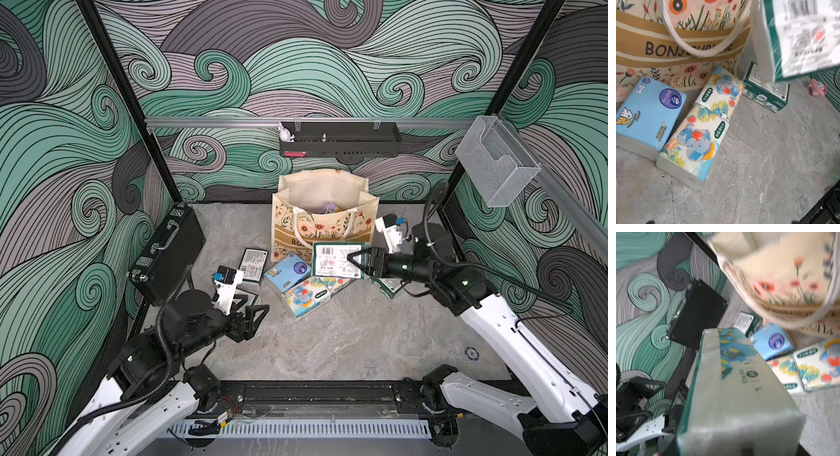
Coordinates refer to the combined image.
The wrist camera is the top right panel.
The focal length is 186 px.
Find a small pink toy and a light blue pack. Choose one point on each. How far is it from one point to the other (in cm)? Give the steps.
Small pink toy: pixel (817, 88), depth ~ 68.4 cm
Light blue pack: pixel (644, 118), depth ~ 33.8 cm
Offset in the image plane ~ 50.2 cm
Depth offset = 68.4 - 33.8 = 34.6 cm
Straight-line distance = sqrt(offset in the image plane**2 + depth offset**2) = sqrt(50.2**2 + 34.6**2) = 61.0 cm
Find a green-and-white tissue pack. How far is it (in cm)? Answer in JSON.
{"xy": [825, 26], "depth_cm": 22.0}
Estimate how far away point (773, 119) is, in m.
0.55
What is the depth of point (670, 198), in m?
0.34
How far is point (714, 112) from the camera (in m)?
0.40
